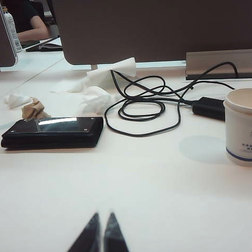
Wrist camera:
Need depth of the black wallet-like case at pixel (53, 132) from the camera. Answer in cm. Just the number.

42.7

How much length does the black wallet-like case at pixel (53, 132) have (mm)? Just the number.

181

